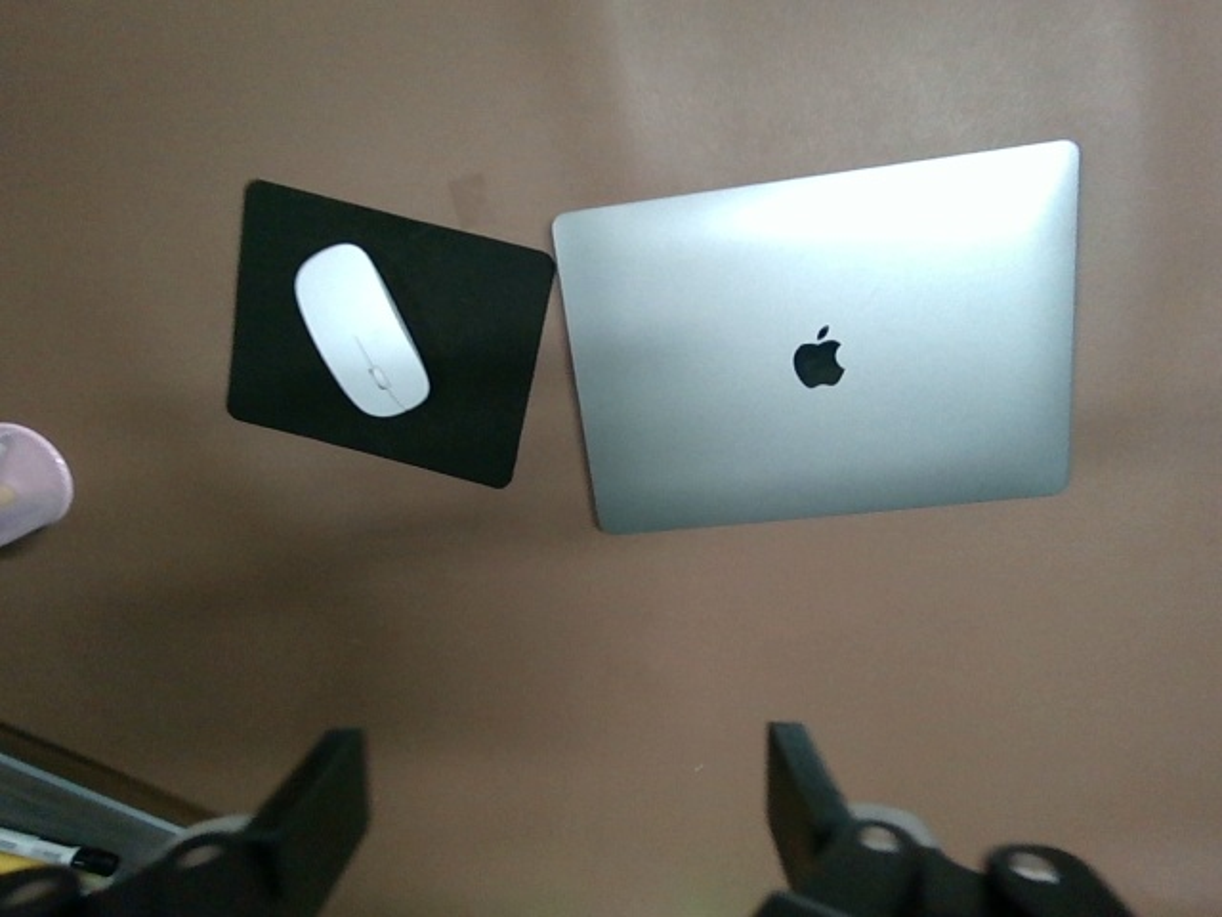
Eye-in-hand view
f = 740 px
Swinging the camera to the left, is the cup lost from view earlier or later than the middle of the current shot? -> later
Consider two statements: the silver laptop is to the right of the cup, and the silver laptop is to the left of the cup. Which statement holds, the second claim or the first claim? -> the first claim
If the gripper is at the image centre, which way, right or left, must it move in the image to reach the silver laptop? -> right
